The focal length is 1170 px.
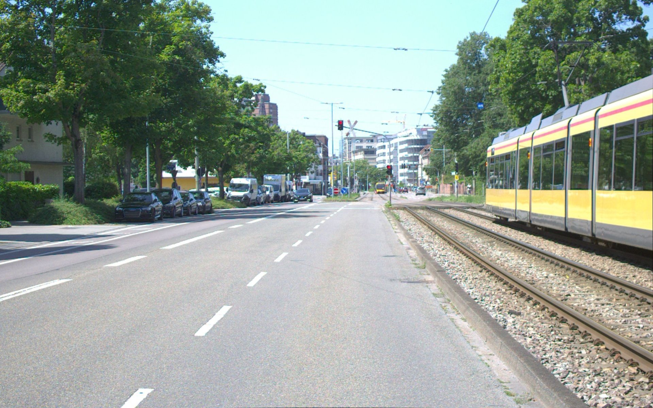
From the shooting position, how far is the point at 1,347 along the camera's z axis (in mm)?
10919

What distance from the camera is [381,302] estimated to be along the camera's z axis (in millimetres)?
15657

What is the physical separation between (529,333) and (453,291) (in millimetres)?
5190

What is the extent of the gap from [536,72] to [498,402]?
6990 centimetres

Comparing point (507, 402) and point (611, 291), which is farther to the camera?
point (611, 291)

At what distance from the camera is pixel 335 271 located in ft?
69.9

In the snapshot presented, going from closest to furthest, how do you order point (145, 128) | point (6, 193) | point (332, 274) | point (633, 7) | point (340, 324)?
point (340, 324) < point (332, 274) < point (6, 193) < point (145, 128) < point (633, 7)

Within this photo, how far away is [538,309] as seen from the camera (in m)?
14.7

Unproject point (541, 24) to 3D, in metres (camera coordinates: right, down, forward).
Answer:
(13.88, -11.16, 74.55)

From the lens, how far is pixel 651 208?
793 inches

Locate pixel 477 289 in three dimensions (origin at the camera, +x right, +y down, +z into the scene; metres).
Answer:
(2.21, 1.29, 16.88)

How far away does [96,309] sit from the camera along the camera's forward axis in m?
14.4

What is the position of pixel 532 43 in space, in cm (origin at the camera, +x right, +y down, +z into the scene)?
(1360, -1021, 7631)

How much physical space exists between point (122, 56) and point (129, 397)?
170 feet

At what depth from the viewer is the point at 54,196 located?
202 ft

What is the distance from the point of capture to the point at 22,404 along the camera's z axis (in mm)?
8109

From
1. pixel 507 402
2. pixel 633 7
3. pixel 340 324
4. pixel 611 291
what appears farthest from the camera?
pixel 633 7

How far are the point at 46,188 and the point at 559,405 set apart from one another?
54665mm

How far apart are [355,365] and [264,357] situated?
0.88m

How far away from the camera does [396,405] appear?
8.22 metres

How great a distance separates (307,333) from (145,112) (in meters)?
47.2

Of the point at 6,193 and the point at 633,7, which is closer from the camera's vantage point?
the point at 6,193

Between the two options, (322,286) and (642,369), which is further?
(322,286)
